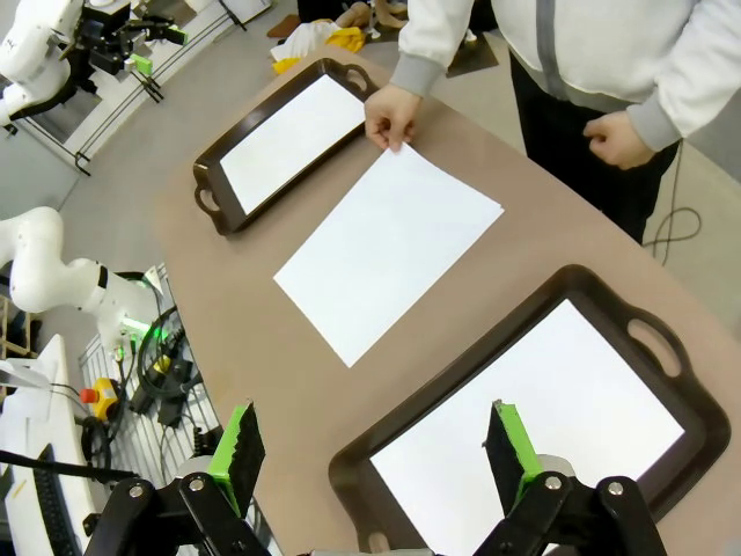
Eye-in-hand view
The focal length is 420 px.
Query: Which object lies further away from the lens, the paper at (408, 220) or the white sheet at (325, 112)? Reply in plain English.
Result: Comparing how far the paper at (408, 220) and the white sheet at (325, 112) are from the camera, the farther is the white sheet.
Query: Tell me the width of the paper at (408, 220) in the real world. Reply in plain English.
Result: The physical width of the paper at (408, 220) comes out to 29.4 centimeters.
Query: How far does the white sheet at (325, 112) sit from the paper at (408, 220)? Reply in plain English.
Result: Measured point to point, the paper at (408, 220) and the white sheet at (325, 112) are 33.0 centimeters apart.
